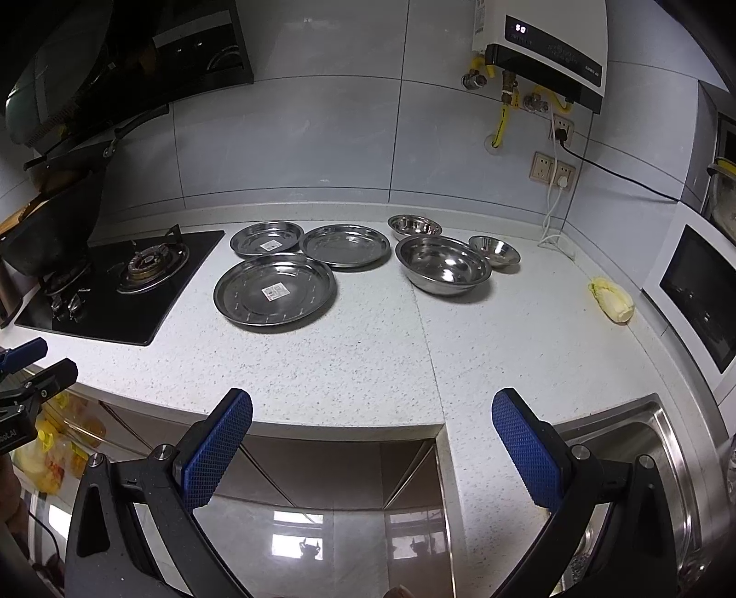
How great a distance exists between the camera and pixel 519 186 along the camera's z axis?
67.9 centimetres

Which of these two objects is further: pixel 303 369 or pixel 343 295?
pixel 343 295

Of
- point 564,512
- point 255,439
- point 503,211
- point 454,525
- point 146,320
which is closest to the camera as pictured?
point 564,512

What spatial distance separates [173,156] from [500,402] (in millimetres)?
876

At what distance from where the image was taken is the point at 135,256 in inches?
19.74

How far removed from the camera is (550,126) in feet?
1.796

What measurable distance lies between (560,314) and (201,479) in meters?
0.620

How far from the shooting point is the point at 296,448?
36.1 centimetres

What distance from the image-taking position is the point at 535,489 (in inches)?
2.59

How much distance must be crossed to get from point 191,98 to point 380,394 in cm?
80.2

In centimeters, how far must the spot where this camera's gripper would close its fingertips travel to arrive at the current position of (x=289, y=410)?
21.8

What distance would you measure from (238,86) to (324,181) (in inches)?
13.83

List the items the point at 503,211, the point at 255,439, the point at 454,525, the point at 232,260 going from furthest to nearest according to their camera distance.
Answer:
the point at 503,211 > the point at 232,260 > the point at 255,439 > the point at 454,525

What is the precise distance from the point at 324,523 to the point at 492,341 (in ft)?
2.840

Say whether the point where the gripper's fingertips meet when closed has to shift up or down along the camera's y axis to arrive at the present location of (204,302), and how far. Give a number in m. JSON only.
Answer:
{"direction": "up", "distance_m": 0.048}

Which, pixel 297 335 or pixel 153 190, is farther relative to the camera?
pixel 153 190

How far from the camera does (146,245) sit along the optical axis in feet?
1.942

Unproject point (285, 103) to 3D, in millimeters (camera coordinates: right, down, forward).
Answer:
(-195, -486, 522)

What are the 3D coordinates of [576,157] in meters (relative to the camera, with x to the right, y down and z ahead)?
(0.581, -0.425, 0.547)

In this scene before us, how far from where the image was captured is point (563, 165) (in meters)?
0.620

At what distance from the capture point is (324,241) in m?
0.623

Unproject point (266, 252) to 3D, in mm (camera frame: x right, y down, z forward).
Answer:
(-221, -123, 581)

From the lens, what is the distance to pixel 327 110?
21.45 inches

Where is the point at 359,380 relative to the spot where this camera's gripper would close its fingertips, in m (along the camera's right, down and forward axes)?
(-0.012, 0.054, 0.222)

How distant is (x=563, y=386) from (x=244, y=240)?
0.698 meters

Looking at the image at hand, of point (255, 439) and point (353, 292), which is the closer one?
point (255, 439)

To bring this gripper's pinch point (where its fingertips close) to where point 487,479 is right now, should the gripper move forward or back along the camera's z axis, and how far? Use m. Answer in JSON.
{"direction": "forward", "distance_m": 0.123}
